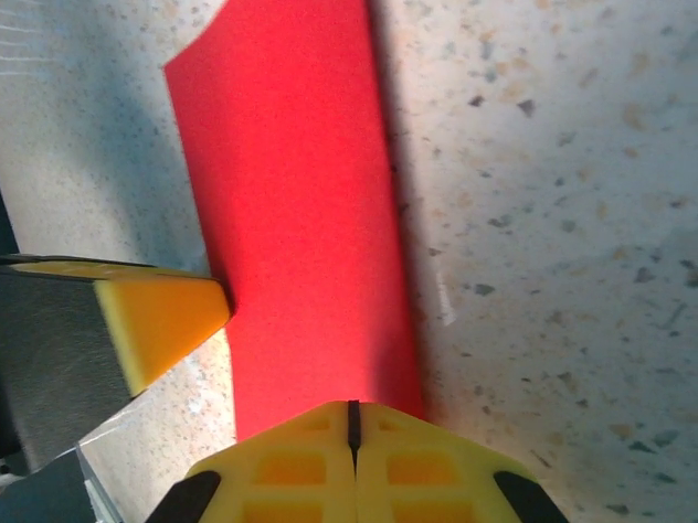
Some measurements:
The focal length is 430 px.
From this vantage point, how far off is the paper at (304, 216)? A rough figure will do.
About 0.11 meters.
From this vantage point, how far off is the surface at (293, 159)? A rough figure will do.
About 0.11 meters.
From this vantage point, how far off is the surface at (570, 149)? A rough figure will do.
About 0.06 meters.
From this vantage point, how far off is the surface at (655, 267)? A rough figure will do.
About 0.06 meters.
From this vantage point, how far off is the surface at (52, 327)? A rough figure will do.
About 0.12 meters.
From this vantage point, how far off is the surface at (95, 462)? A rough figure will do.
About 0.54 meters.
